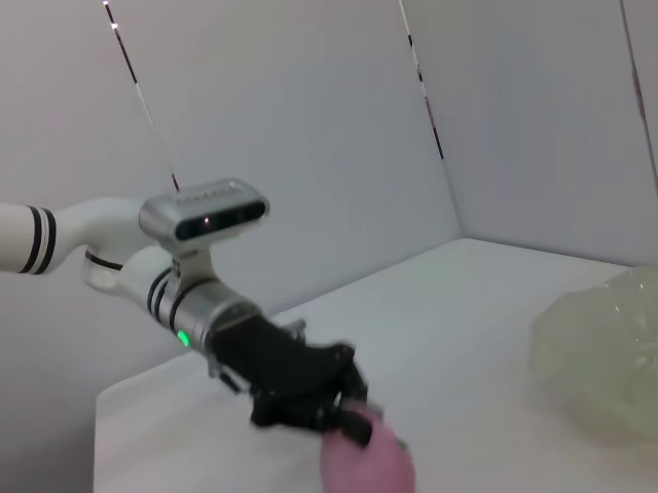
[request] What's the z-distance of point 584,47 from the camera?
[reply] 63.8 cm
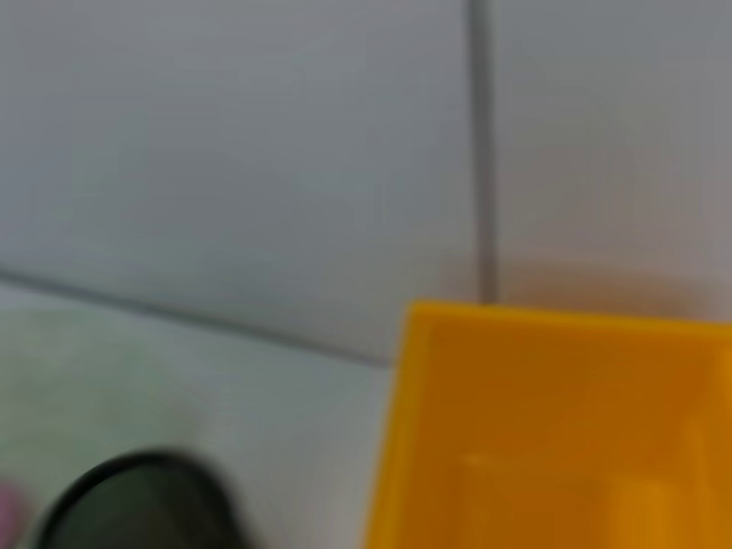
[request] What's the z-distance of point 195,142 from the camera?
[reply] 36.3 cm
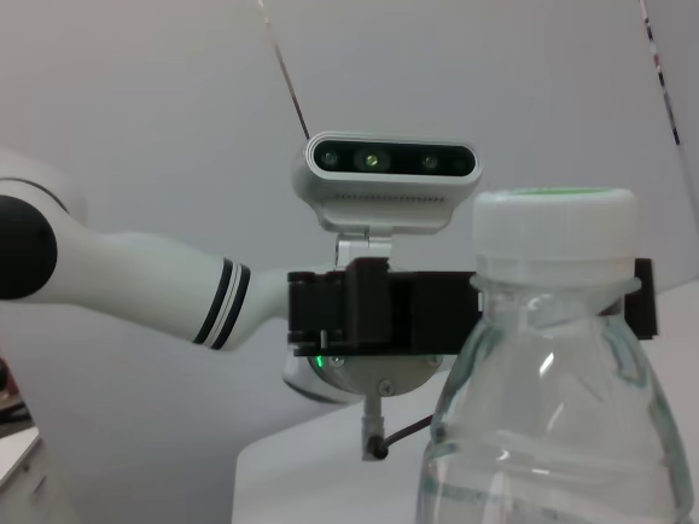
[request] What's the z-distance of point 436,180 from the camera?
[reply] 37.8 cm
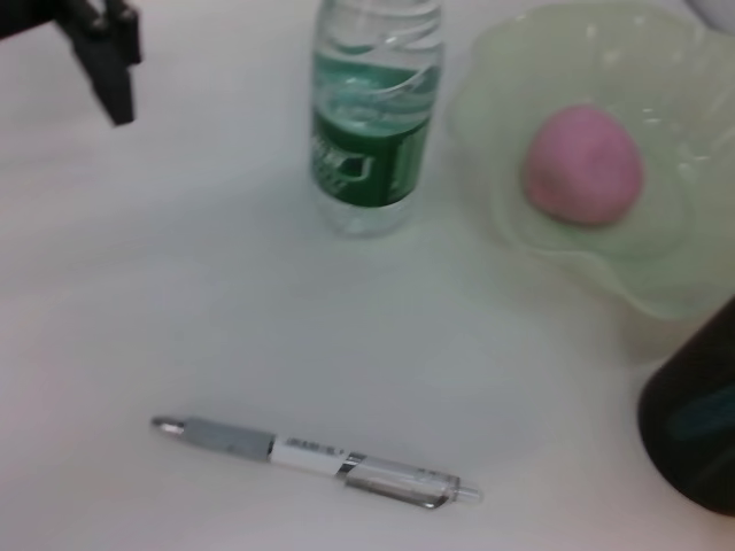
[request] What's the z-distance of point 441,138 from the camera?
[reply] 42.8 cm
